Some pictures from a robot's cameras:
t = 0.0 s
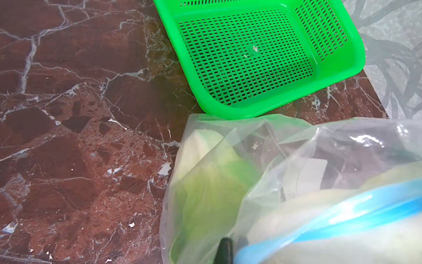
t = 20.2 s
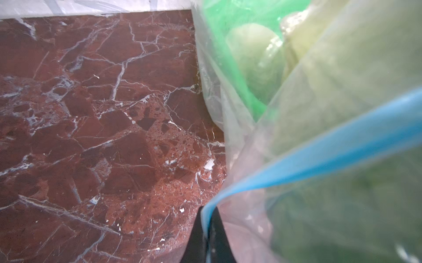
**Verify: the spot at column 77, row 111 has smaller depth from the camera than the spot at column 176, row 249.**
No

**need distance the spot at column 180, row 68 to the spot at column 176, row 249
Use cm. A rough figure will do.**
Approximately 30 cm

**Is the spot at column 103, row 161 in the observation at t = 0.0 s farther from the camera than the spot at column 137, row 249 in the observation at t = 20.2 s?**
Yes

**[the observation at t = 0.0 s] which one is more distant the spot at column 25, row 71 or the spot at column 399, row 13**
The spot at column 399, row 13

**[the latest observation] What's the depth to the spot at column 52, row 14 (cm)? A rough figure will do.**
Approximately 31 cm

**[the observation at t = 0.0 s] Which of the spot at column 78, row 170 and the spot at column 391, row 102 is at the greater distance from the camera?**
The spot at column 391, row 102

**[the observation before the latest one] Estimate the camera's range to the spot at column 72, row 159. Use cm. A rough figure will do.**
Approximately 31 cm

